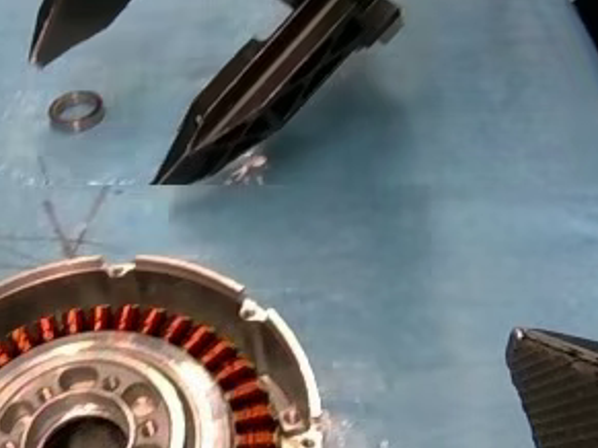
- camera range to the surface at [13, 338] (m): 0.176
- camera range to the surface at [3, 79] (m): 0.300
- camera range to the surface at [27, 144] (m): 0.270
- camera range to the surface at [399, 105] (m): 0.272
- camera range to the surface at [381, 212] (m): 0.237
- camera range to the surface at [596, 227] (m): 0.229
